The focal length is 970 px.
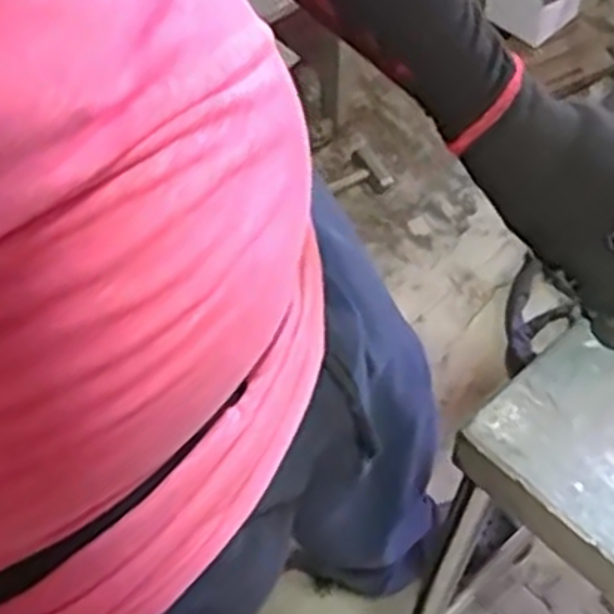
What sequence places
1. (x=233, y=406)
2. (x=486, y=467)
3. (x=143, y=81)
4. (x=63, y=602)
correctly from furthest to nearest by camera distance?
1. (x=486, y=467)
2. (x=233, y=406)
3. (x=63, y=602)
4. (x=143, y=81)

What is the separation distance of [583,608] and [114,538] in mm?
1102

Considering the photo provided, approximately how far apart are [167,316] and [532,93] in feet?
0.944

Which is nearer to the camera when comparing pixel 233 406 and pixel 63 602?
pixel 63 602

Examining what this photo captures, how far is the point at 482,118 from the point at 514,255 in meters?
1.211

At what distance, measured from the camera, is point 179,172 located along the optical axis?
32.0 centimetres

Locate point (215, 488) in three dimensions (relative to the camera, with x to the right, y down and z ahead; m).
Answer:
(-0.037, 0.076, 0.413)

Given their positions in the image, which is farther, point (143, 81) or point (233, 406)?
point (233, 406)

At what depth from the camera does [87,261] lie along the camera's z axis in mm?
306

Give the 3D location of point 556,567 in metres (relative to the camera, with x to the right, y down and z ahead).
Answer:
(0.363, 0.378, 1.361)

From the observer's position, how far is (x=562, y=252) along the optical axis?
53.9 cm

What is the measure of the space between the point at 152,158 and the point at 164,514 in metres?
0.157

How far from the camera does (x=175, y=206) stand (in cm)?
32.1

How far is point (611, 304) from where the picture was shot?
53.3 cm

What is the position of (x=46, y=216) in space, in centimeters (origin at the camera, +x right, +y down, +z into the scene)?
(-7.4, -2.6, 29.4)

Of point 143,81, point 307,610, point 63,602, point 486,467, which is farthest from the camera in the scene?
point 307,610

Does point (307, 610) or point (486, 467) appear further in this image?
point (307, 610)

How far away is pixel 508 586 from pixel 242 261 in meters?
1.128

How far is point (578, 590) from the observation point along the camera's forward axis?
134.6cm

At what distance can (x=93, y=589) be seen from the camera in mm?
387

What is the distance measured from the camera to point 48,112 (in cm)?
26.6

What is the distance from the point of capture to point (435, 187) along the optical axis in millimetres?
1828

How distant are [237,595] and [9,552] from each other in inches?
7.10
